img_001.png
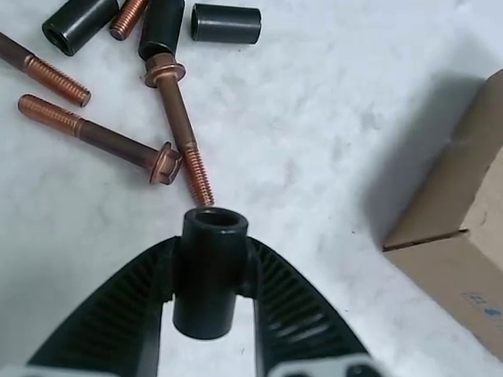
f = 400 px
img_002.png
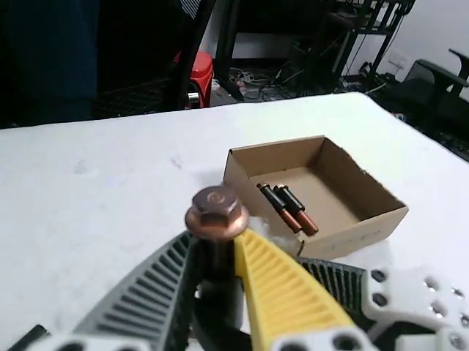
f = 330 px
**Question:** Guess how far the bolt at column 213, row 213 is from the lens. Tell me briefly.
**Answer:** It's about 10.7 centimetres away.

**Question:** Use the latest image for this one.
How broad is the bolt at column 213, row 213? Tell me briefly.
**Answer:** 2.0 centimetres or so.

